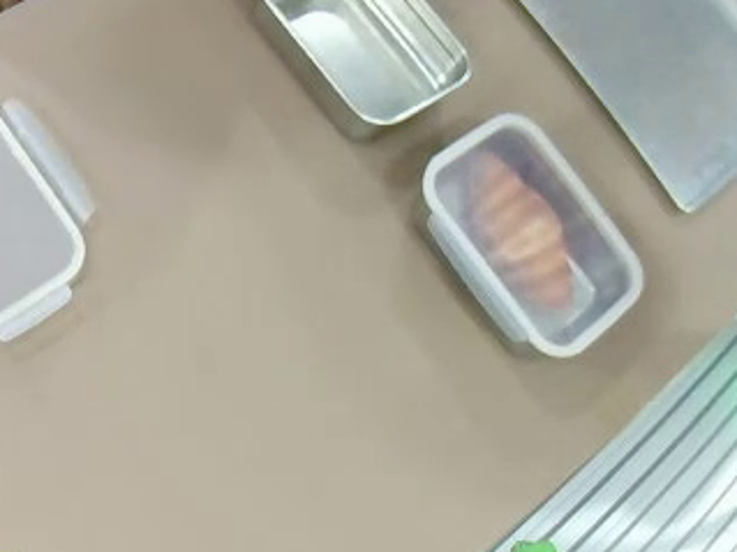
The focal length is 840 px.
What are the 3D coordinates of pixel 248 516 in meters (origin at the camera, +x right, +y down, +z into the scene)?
(-0.086, 0.174, 0.587)

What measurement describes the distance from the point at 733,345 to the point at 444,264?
46.8cm

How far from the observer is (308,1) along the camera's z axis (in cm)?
73.7

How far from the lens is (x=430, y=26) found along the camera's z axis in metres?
0.720

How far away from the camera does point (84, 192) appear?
0.612 metres

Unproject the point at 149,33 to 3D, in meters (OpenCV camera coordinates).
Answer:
(-0.183, -0.210, 0.682)

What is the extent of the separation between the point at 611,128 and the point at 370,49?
253mm

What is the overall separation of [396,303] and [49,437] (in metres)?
0.290

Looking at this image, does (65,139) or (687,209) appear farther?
(687,209)

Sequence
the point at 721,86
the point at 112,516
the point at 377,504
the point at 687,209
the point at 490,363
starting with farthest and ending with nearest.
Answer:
the point at 721,86 → the point at 687,209 → the point at 490,363 → the point at 377,504 → the point at 112,516

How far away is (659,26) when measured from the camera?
879 mm

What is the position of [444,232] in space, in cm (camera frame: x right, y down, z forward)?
(6.0, -3.5, 65.6)

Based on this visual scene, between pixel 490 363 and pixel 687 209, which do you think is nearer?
pixel 490 363

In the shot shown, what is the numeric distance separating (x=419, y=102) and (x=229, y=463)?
1.174 feet

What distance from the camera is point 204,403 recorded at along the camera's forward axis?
60.3 cm

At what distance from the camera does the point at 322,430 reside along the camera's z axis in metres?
0.624

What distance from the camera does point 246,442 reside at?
604 mm

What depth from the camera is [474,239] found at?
0.707 metres

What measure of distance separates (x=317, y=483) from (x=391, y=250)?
20.0cm

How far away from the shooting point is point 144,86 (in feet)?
2.183

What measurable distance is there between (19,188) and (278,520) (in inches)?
12.63

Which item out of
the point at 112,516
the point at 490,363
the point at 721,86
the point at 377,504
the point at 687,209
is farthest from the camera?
the point at 721,86

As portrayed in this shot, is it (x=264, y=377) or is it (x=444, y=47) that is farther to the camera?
(x=444, y=47)
